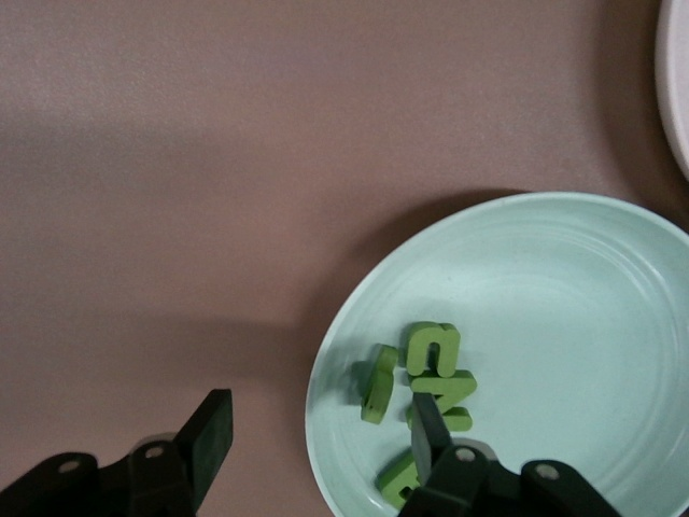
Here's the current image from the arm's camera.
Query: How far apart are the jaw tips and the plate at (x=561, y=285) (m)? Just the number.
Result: 0.122
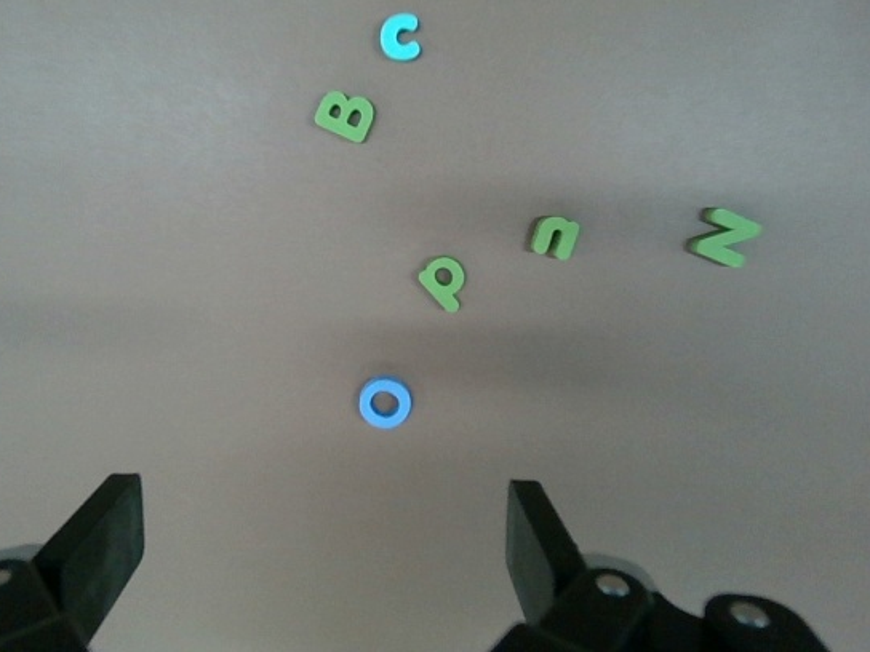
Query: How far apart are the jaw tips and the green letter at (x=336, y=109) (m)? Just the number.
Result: 0.260
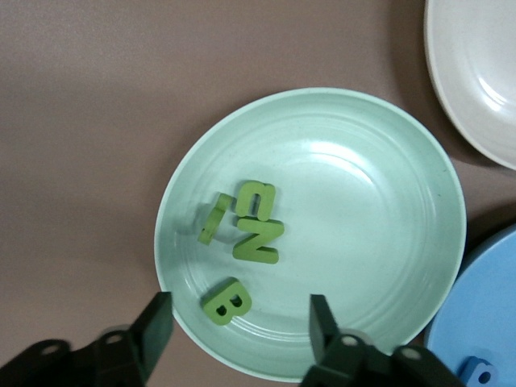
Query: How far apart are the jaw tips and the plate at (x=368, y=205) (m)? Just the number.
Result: 0.110
